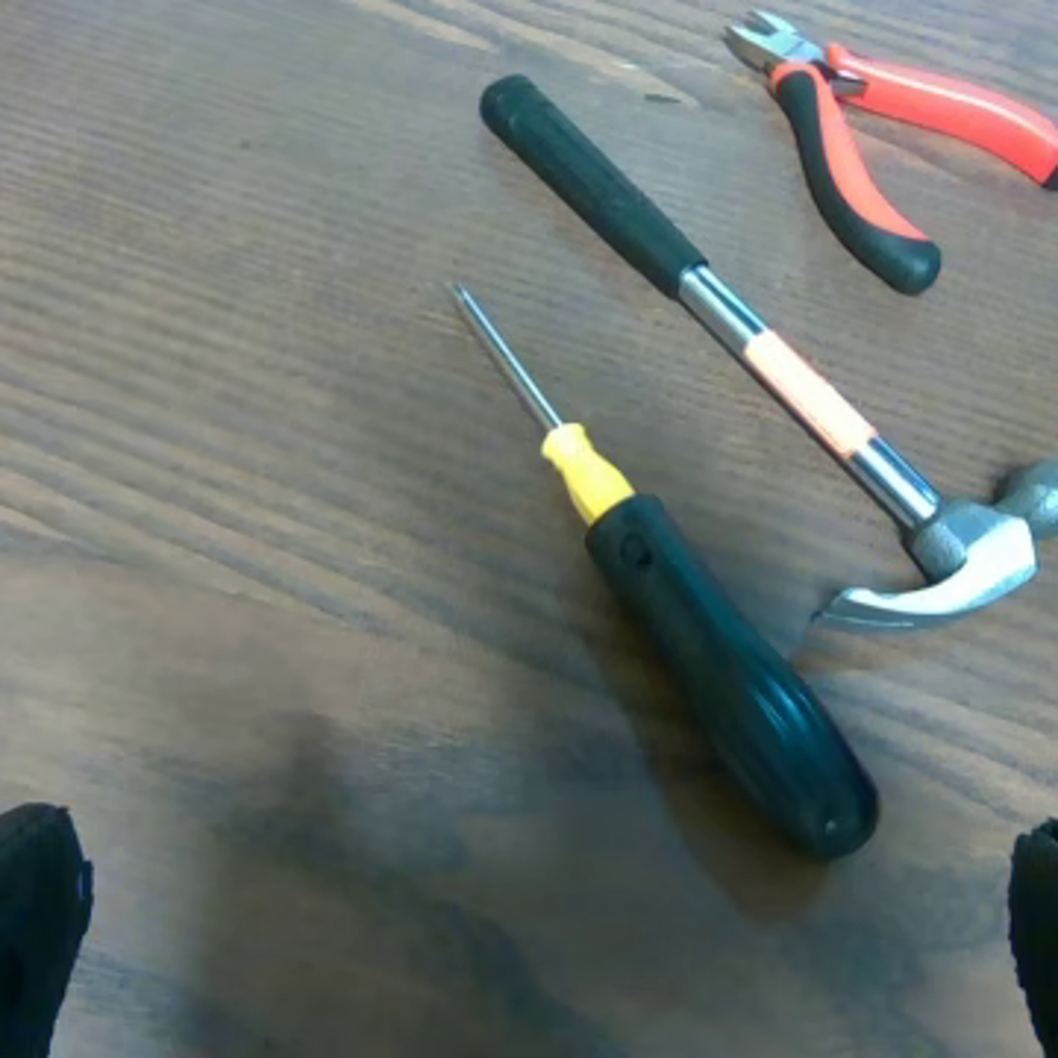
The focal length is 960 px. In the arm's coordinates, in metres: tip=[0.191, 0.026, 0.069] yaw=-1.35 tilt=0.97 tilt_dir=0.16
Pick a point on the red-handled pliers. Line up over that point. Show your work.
Red-handled pliers: at (818, 74)
Going straight down, the gripper lands at: (500, 948)
Gap right in the picture ~ 0.081 m
Gap up in the picture ~ 0.227 m
Picture right, in the arm's axes = (cos(yaw), sin(yaw)) = (cos(-1.35), sin(-1.35)) = (0.219, -0.976)
Picture up, in the arm's axes = (-sin(yaw), cos(yaw)) = (0.976, 0.219)
Move = gap right * picture right + gap up * picture up = 0.081 * (0.219, -0.976) + 0.227 * (0.976, 0.219) = (0.239, -0.029) m
Goal = tip + move = (0.191, 0.026) + (0.239, -0.029) = (0.430, -0.003) m
Length of the move = sqrt(0.239**2 + (-0.029)**2) = 0.241 m
Already lined up (within 0.02 m)? 0.241 >= 0.02, so no
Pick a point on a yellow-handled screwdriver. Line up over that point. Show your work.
Yellow-handled screwdriver: at (771, 733)
Going straight down, the gripper lands at: (500, 948)
Gap right in the picture ~ 0.046 m
Gap up in the picture ~ 0.035 m
Picture right, in the arm's axes = (cos(yaw), sin(yaw)) = (cos(-1.35), sin(-1.35)) = (0.219, -0.976)
Picture up, in the arm's axes = (-sin(yaw), cos(yaw)) = (0.976, 0.219)
Move = gap right * picture right + gap up * picture up = 0.046 * (0.219, -0.976) + 0.035 * (0.976, 0.219) = (0.044, -0.037) m
Goal = tip + move = (0.191, 0.026) + (0.044, -0.037) = (0.235, -0.011) m
Length of the move = sqrt(0.044**2 + (-0.037)**2) = 0.057 m
Already lined up (within 0.02 m)? 0.057 >= 0.02, so no
